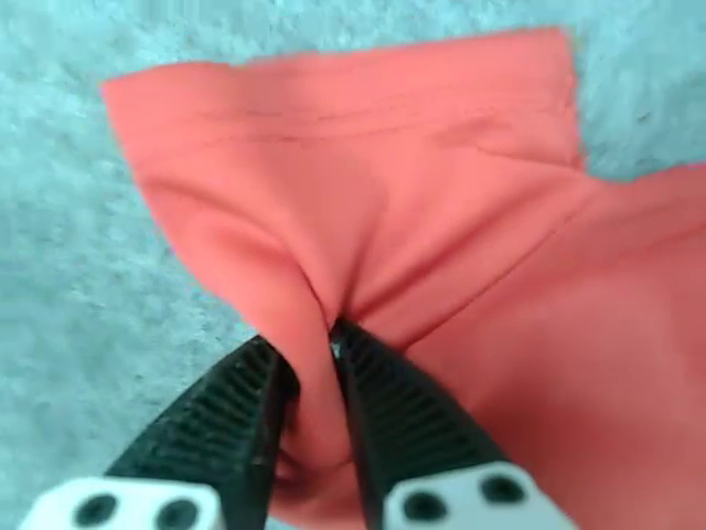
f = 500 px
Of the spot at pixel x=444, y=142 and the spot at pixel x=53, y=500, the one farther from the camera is the spot at pixel x=444, y=142.
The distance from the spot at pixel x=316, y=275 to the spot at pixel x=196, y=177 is 40 millimetres.
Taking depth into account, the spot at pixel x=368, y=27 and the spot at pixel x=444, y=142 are 35 millimetres apart.
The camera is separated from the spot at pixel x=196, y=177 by 129 millimetres.
